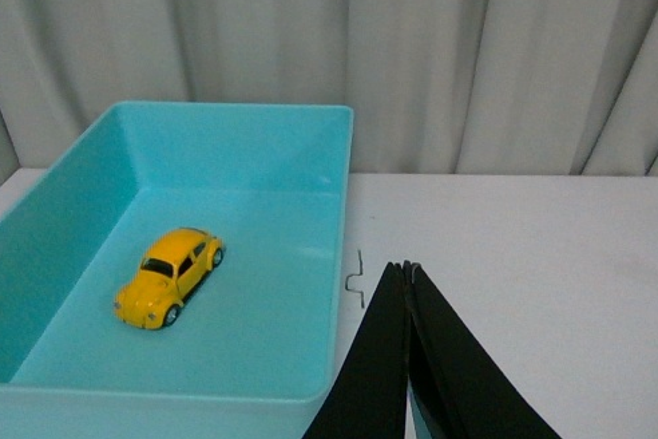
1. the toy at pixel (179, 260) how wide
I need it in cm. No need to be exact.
5
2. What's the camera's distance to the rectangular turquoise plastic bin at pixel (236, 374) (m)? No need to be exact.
0.38
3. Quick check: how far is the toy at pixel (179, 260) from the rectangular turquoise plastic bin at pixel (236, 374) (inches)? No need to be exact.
4
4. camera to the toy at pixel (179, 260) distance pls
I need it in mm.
423
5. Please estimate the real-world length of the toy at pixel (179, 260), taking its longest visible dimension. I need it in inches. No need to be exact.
4
